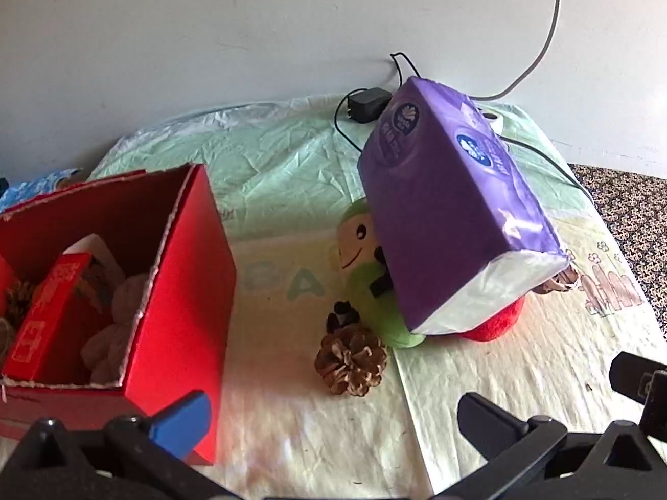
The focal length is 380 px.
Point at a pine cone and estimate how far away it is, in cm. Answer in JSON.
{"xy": [351, 359], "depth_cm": 26.5}
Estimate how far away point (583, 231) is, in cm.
39.0
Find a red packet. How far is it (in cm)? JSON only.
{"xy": [46, 315], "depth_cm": 24.1}
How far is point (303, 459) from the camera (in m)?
0.264
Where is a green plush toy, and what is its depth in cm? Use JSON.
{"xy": [368, 290], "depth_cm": 29.0}
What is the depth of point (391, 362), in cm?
30.9
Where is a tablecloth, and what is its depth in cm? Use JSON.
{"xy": [301, 433], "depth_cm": 27.6}
